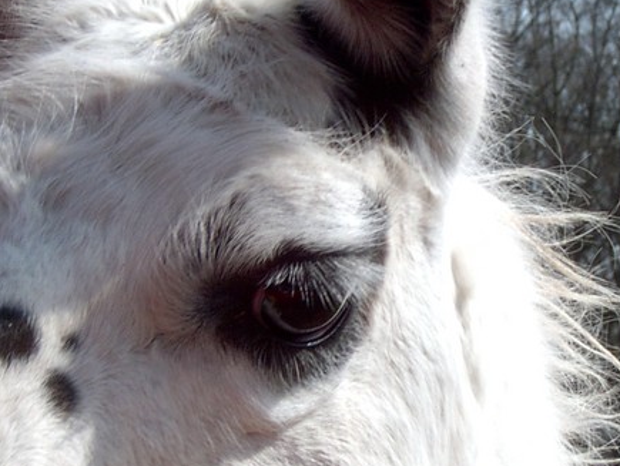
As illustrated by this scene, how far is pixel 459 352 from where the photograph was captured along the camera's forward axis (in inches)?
96.9

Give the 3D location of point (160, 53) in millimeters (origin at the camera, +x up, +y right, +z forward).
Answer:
(338, -282, 2359)

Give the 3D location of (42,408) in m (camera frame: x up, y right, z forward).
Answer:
(-0.26, -0.39, 1.82)

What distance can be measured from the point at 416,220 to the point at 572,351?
3.68ft

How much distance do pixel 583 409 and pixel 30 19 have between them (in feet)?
5.64

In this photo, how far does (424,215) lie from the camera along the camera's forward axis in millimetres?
2406

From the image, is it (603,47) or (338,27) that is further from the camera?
(603,47)

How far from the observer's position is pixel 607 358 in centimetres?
331

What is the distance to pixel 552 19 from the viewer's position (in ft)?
81.0

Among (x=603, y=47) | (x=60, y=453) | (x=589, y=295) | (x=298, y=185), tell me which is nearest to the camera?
(x=60, y=453)

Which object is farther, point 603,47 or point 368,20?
point 603,47

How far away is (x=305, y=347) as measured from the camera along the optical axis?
2.10 meters

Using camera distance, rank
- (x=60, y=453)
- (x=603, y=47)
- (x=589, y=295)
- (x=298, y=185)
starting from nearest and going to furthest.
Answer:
(x=60, y=453) < (x=298, y=185) < (x=589, y=295) < (x=603, y=47)

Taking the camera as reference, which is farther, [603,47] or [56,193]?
[603,47]

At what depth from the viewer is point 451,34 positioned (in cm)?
235

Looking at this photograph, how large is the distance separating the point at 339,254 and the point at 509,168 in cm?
164

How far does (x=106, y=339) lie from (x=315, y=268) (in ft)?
1.25

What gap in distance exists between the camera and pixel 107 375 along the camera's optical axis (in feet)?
6.28

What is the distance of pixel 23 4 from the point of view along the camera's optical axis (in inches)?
109

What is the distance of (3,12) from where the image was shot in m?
2.80

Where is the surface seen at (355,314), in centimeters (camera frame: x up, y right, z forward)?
(-14, 8, 217)

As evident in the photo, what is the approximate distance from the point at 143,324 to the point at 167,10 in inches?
32.7

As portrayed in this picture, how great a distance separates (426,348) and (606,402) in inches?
55.3
